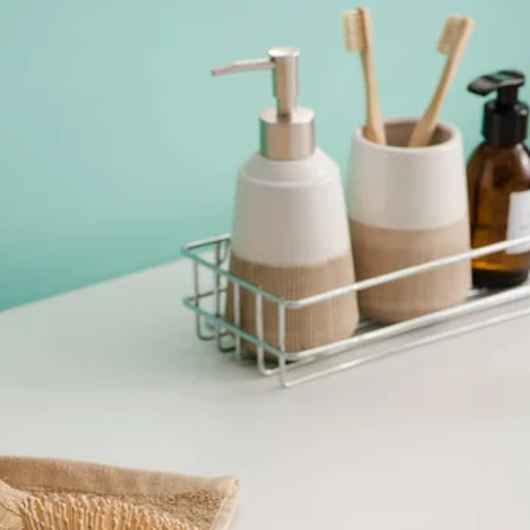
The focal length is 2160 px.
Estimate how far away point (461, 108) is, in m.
1.634
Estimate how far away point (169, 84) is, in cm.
146.3
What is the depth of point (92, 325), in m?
1.392
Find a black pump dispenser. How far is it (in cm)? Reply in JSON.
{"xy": [503, 108], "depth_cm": 135.1}
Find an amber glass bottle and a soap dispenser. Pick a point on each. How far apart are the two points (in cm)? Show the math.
Amber glass bottle: pixel (502, 183), depth ~ 138.5 cm
Soap dispenser: pixel (289, 221), depth ~ 128.2 cm
Difference in the image plane ~ 14.1 cm
Depth difference = 138.5 - 128.2 = 10.3 cm
Straight-line distance = sqrt(difference in the image plane**2 + depth difference**2) = sqrt(14.1**2 + 10.3**2) = 17.5 cm
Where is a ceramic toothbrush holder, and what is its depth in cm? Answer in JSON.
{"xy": [409, 220], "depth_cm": 132.6}
